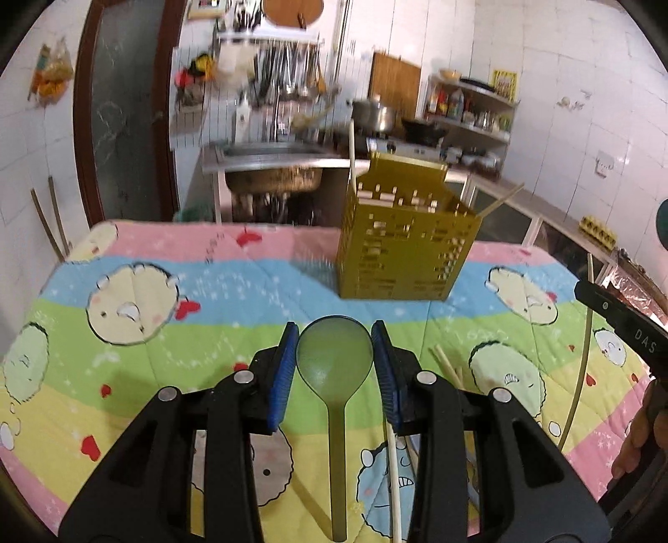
I'd like the distance from the camera to the yellow perforated utensil holder @ 407,247. Answer in centimeters. Answer in JSON. Answer: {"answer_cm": 28}
For this image, determine the depth of the kitchen sink @ 272,163. Answer in centimeters. Answer in JSON. Answer: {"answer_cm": 88}
Compare the depth of the translucent green spoon @ 334,359 and the colourful quilted cloth @ 146,301; which is closer to the camera? Answer in JSON. Answer: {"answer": "translucent green spoon"}
What's the front-to-back distance from the spot at 168,270 to the spot at 506,157, relative to the camera? Answer in centimeters. Answer in JSON. Answer: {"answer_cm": 132}
If I'm looking through this camera, how far away is the spot at 443,91? Answer in centimeters. Answer in JSON. Answer: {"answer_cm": 155}
How far is the spot at 516,325 from me, looking through this camera? Answer in centimeters. Answer in JSON. Answer: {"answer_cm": 30}
If you stretched a string from the colourful quilted cloth @ 146,301 straight to the yellow perforated utensil holder @ 407,247, how long would it be? Answer in centimeters. Answer in JSON. Answer: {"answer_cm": 32}
